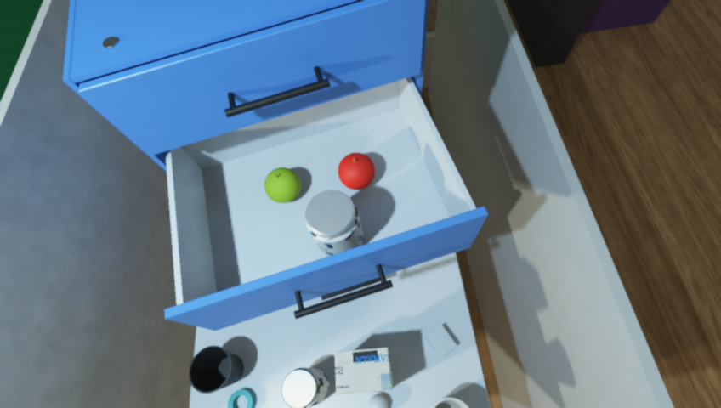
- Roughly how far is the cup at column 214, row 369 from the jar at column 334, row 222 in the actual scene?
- 54.2cm.
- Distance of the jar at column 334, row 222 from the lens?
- 49.3cm.
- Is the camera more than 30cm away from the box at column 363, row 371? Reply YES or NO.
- YES.
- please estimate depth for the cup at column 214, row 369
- 80.3cm.
